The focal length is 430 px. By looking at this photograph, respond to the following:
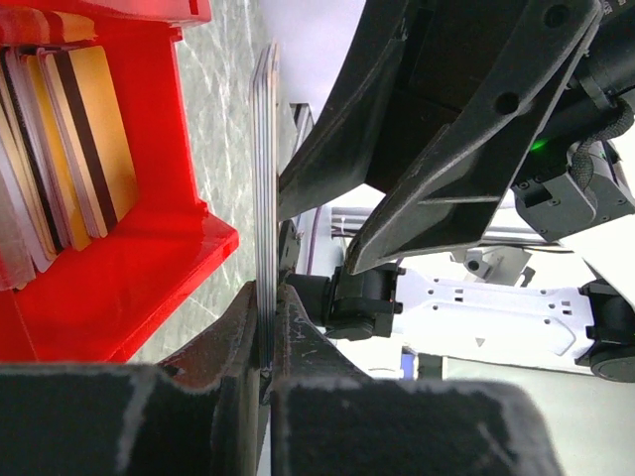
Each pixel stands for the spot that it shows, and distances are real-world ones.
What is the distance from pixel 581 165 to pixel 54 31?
11.03 inches

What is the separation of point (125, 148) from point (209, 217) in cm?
6.1

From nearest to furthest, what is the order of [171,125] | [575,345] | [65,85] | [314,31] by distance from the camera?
[65,85] < [171,125] < [575,345] < [314,31]

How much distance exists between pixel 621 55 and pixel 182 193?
0.788ft

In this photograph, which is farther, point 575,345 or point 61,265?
point 575,345

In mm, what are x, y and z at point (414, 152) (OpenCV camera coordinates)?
(47, -42, 212)

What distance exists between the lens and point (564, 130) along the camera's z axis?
265mm

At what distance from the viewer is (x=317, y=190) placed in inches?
7.26

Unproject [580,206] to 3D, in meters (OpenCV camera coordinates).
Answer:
(0.161, -0.019, 0.272)

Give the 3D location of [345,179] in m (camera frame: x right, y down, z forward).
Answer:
(0.013, -0.027, 0.204)

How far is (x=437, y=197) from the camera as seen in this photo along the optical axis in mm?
170

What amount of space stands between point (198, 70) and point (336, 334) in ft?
1.026

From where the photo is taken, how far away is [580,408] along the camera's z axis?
264.5 cm

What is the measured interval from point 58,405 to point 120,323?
131mm

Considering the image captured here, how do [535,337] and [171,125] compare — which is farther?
[535,337]

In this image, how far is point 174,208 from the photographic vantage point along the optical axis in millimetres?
251

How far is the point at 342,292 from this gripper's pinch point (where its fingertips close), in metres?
0.353

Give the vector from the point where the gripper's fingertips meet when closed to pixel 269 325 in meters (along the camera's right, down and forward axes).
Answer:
(0.004, 0.003, -0.045)

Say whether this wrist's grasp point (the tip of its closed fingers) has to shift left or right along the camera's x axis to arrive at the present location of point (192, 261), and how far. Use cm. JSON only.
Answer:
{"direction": "left", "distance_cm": 4.2}

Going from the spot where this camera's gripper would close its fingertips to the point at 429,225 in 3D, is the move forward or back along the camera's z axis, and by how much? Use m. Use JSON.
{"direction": "forward", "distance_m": 0.037}

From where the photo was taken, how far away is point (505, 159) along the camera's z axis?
18.1cm

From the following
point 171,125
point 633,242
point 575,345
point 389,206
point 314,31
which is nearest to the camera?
point 389,206

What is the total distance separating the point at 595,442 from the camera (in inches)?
101.92

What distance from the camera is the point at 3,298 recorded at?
9.7 centimetres

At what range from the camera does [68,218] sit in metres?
0.187

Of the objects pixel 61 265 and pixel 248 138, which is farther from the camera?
pixel 248 138

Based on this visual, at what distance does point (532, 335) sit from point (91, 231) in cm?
42.3
